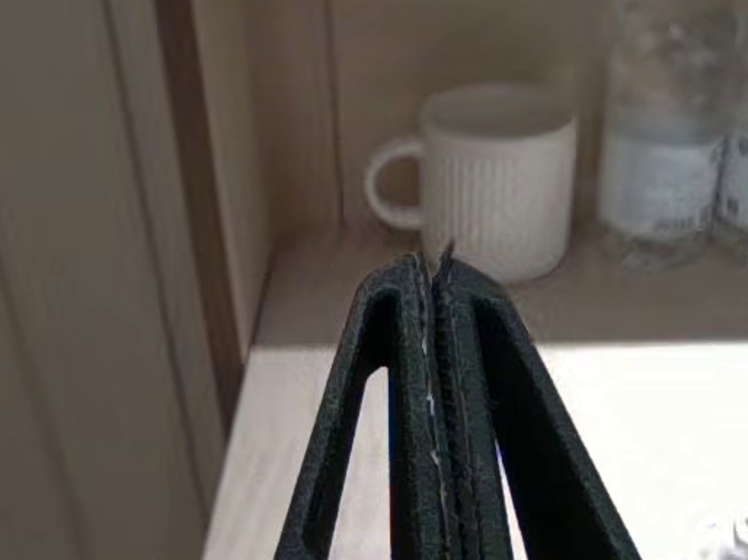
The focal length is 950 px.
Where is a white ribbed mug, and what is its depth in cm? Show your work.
Location: (495, 144)
Endpoints: (366, 171), (572, 187)
Span in pixels = √((572 - 366)² + (187 - 171)²) = 207 px
Actual span ≈ 12.1 cm
Depth = focal length · actual span / span in pixels = 950 · 12.1 / 207 = 55.5 cm
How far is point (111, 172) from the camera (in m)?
0.675
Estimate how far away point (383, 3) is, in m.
0.557
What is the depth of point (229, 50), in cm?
48.3
